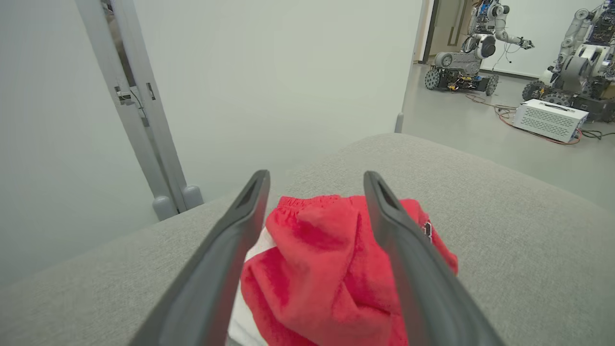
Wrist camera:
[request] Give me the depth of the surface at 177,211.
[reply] Judging by eye, the surface at 177,211 is 61.1 cm from the camera.
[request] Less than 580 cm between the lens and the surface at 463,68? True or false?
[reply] True.
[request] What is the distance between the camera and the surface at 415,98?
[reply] In camera coordinates, the surface at 415,98 has a depth of 227.3 cm.
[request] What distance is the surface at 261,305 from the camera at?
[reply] The surface at 261,305 lies at roughly 17.5 cm from the camera.
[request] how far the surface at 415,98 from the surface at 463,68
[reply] The vector from the surface at 415,98 to the surface at 463,68 has a length of 72.9 cm.
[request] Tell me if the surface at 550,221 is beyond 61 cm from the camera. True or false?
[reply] False.
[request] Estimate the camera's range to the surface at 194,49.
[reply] The surface at 194,49 lies at roughly 48.9 cm from the camera.
